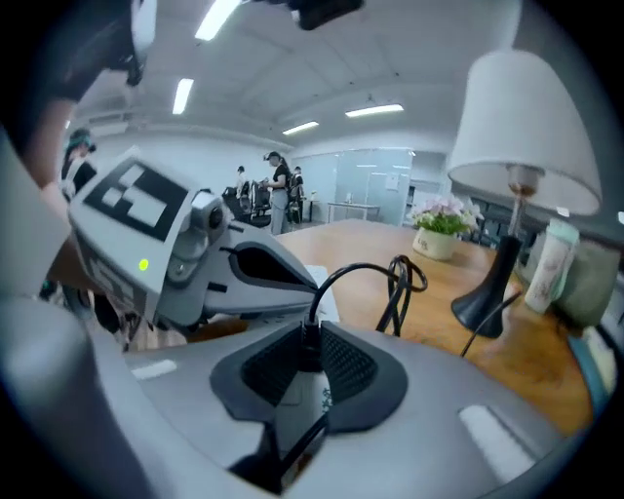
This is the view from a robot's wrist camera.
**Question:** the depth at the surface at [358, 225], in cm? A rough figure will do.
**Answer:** Looks like 77 cm.

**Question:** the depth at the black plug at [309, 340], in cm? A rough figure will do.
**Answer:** Looks like 10 cm.

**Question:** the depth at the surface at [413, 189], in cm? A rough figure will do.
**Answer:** Looks like 367 cm.

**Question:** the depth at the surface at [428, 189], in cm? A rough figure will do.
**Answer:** Looks like 345 cm.

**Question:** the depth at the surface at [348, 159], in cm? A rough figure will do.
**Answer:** Looks like 400 cm.

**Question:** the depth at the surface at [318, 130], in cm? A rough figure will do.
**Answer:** Looks like 423 cm.

